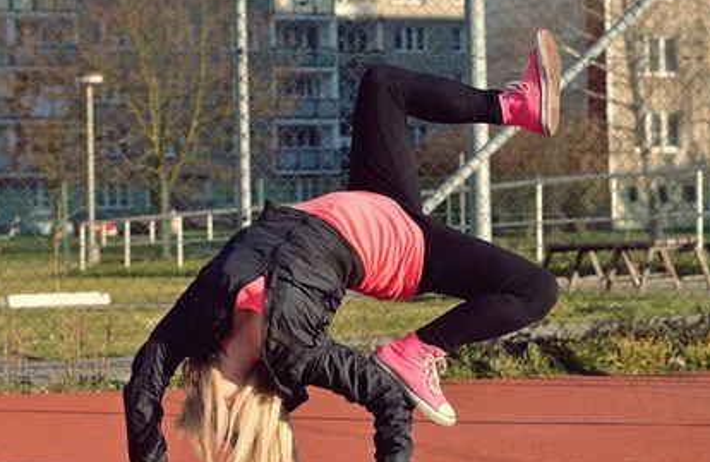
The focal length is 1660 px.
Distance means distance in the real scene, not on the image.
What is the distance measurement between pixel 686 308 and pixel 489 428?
7.13 m

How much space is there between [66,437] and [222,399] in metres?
2.56

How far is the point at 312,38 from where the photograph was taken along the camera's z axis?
18.3m

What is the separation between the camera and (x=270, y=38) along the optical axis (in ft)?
63.2

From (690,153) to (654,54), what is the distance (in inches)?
202

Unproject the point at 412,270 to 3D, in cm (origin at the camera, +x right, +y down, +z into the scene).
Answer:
(19, 13, 540)

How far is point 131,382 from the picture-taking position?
5403 mm

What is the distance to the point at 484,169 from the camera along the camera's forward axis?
1001 centimetres

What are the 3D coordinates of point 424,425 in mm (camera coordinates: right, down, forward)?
(327, 913, 7840)

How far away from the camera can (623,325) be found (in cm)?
1032

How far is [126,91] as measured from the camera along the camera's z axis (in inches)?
1426

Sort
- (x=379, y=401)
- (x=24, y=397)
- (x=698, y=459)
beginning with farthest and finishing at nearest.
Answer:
(x=24, y=397)
(x=698, y=459)
(x=379, y=401)

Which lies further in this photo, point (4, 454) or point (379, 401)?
point (4, 454)

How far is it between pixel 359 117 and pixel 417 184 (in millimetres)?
307

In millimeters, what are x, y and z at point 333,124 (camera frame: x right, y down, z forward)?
(-193, -956, 14952)

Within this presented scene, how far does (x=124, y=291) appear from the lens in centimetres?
1662

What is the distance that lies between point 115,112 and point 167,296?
2323 centimetres

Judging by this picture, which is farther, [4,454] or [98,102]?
[98,102]

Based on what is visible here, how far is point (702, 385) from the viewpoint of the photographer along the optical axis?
917 centimetres

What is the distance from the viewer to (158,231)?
29205 mm

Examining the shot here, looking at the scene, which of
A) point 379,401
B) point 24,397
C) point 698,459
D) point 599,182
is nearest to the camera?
point 379,401

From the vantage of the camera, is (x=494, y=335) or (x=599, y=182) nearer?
(x=494, y=335)

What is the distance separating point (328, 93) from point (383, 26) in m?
1.61
